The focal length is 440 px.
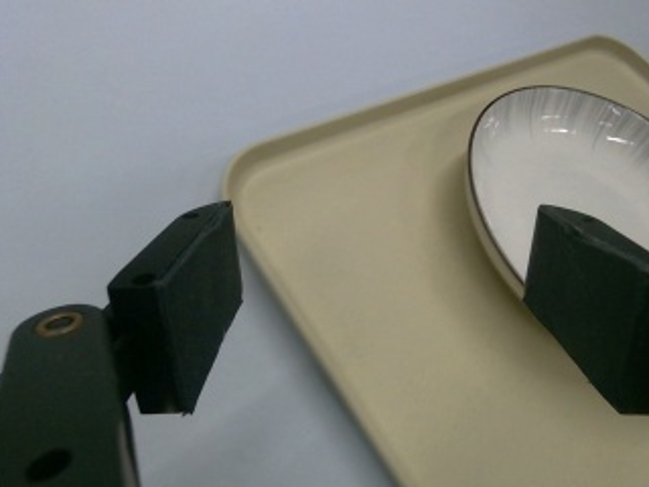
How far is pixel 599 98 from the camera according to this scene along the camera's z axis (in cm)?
26.9

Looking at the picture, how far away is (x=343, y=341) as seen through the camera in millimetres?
188

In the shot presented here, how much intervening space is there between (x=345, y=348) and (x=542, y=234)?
0.108 meters

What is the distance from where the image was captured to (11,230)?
178 mm

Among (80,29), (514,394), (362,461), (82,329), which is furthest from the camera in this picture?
(80,29)

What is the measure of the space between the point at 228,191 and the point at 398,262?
0.087 meters

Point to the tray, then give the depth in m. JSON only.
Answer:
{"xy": [382, 305], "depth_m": 0.200}

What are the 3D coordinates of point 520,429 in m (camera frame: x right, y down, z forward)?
(0.085, 0.080, 0.184)

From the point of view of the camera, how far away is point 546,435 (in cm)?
18.5

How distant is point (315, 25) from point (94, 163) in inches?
6.83

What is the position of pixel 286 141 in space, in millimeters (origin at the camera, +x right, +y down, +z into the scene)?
(-19, -52, 226)

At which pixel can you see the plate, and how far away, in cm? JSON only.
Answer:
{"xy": [633, 173], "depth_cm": 27.5}

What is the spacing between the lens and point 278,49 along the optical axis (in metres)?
0.274

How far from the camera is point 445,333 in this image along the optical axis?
0.199 m

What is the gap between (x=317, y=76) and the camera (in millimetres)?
269

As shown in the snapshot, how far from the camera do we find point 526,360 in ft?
0.656

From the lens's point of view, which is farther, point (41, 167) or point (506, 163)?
point (506, 163)

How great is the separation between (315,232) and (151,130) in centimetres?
9.6

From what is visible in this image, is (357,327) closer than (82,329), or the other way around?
(82,329)
